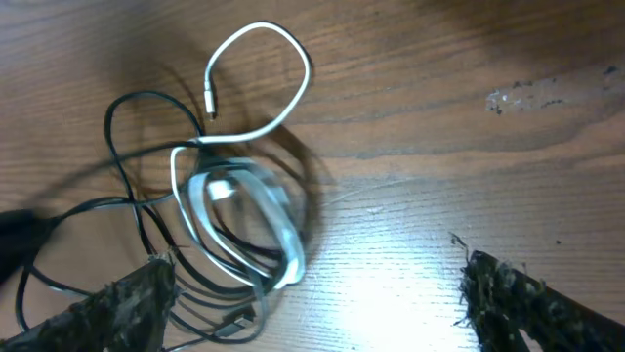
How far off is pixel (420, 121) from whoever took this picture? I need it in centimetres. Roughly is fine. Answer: 20 centimetres
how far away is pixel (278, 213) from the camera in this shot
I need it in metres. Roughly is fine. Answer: 0.23 metres
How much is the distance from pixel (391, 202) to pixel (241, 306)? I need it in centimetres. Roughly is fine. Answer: 17 centimetres
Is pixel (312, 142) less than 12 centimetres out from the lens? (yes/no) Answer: No
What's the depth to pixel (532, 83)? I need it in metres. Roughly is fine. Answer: 0.18 metres
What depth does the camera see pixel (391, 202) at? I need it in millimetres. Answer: 220 millimetres
